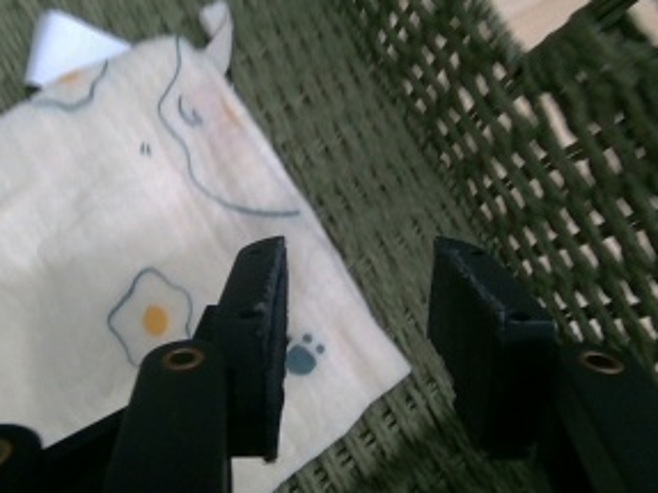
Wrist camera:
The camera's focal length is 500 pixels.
Of the spot at 627,49 and the spot at 590,214, the one in front from the camera's view is the spot at 627,49.
Along the camera's viewing axis, the egg-print cloth at 95,260 is 15.8 cm out.
In the real scene, the egg-print cloth at 95,260 and the spot at 627,49 are separated by 16.2 cm, point to point.
The estimated depth of the spot at 517,221 from the camera is 19.3 cm.
Of the spot at 60,324 and the spot at 273,35, the camera is farther from the spot at 273,35.
The camera's distance to the spot at 287,177 comes out to 18.1 cm.
